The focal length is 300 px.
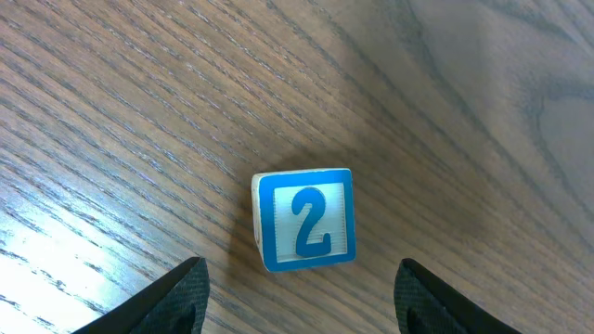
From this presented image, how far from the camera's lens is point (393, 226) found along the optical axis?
13.3 centimetres

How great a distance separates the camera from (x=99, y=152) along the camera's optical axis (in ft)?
0.352

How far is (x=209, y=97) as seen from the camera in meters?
0.116

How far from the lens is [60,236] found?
4.11 inches

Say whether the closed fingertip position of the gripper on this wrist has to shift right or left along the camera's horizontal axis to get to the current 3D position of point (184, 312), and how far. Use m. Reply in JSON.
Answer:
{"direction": "left", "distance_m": 0.030}

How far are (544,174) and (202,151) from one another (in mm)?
166

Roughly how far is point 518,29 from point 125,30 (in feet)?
0.584

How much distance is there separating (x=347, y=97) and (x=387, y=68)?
0.93 inches

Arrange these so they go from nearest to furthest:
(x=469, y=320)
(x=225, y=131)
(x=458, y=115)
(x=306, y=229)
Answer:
(x=469, y=320) → (x=306, y=229) → (x=225, y=131) → (x=458, y=115)

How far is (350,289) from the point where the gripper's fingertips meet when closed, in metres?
0.044

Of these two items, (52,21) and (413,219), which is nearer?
(52,21)

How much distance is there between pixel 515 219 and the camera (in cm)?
14.7

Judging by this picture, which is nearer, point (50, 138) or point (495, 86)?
point (50, 138)

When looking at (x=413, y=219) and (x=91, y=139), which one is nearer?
(x=91, y=139)

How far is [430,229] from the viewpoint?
0.449 ft

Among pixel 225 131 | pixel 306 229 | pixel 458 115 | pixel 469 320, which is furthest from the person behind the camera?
pixel 458 115

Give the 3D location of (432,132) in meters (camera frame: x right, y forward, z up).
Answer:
(0.060, 0.137, 0.016)

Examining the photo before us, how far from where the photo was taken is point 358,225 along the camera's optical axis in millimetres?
129

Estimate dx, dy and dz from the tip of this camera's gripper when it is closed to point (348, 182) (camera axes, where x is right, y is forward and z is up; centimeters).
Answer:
(1.6, 0.0, 2.9)

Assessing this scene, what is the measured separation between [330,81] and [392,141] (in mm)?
38

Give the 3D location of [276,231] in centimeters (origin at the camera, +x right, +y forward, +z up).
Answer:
(-0.7, 9.0, -1.9)

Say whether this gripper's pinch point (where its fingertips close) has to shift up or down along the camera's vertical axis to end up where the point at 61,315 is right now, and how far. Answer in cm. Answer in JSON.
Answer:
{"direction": "down", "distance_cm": 1.8}

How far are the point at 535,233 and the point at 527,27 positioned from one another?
0.340 ft

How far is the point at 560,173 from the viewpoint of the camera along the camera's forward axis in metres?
0.154

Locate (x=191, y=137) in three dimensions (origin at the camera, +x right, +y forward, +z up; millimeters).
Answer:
(-41, 114, 11)

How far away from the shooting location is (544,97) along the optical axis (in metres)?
0.152

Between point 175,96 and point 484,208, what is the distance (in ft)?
0.479
